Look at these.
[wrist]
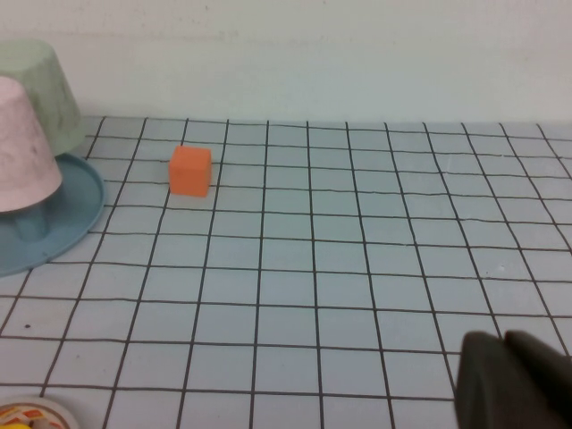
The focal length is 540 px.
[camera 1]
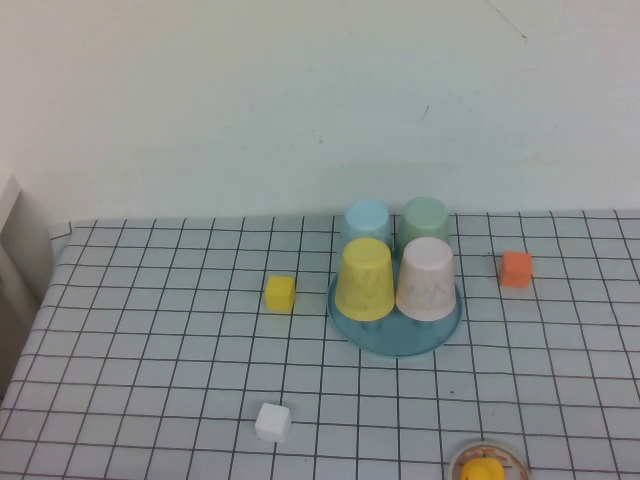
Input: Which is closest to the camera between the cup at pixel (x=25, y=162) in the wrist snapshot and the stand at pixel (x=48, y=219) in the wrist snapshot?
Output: the cup
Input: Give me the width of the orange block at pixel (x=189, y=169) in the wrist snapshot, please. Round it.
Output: 0.04 m
